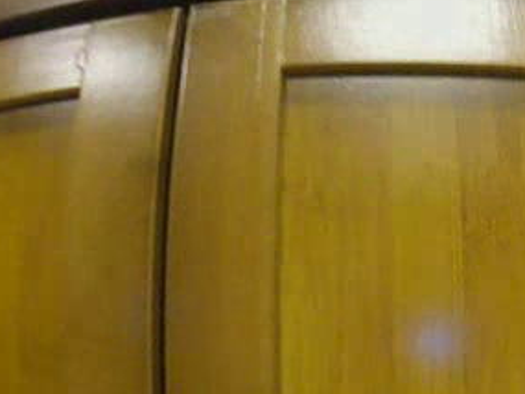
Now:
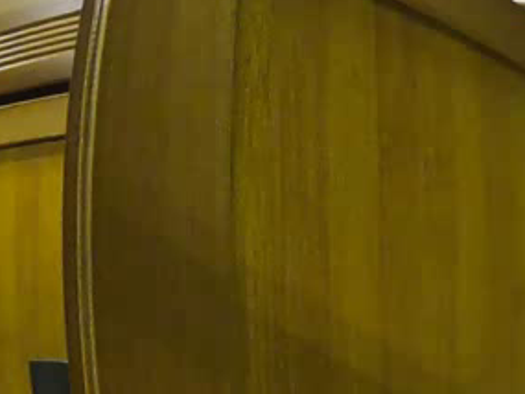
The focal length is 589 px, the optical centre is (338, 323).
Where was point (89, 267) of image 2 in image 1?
moved
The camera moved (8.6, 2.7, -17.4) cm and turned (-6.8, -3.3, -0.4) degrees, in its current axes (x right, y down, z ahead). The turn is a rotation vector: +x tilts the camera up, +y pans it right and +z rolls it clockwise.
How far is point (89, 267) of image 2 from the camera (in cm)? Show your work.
In image 1: it moved, so can't triangulate
Depth ≈ 12.1 cm
